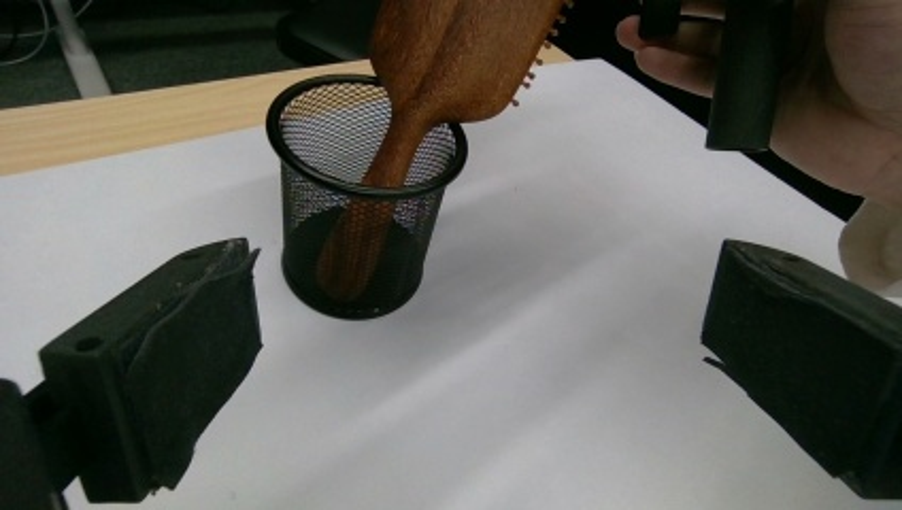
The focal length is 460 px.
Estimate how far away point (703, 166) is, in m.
0.459
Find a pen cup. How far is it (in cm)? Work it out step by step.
Pixel: (352, 222)
Endpoints: (281, 170), (433, 226)
Apparent size = sqrt((433 - 281)**2 + (226 - 170)**2) = 162 px
Physical size ~ 7.2 cm
Depth = focal length * physical size / apparent size = 460 * 7.2 / 162 = 20.4 cm
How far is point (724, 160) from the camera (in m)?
0.479
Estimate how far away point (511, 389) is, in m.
0.250
